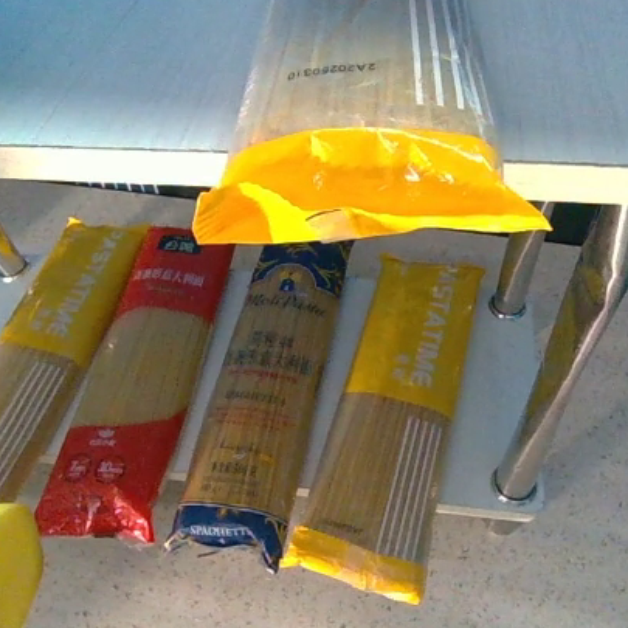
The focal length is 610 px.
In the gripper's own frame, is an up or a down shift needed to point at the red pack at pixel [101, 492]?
Down.

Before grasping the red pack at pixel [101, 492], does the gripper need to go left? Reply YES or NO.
YES.

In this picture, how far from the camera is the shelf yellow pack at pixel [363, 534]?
37.9 centimetres.

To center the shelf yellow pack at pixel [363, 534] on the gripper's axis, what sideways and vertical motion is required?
1.9 centimetres to the right, 22.2 centimetres down.

